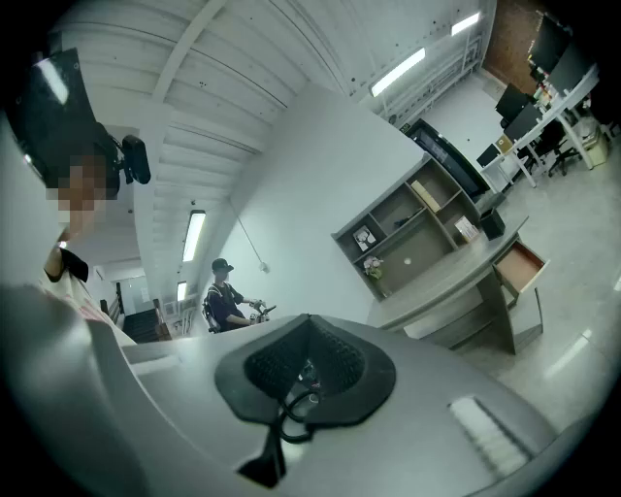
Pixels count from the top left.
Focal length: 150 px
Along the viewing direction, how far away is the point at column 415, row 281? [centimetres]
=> 79.8
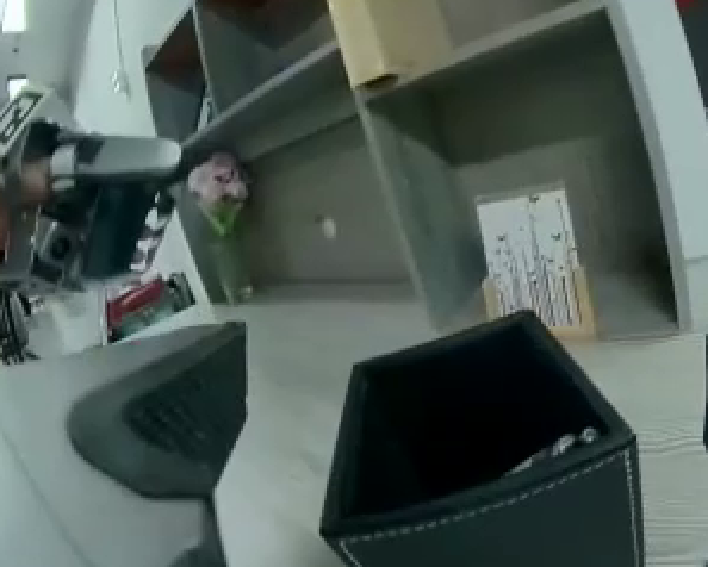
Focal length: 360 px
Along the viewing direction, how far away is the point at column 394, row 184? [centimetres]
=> 36.3
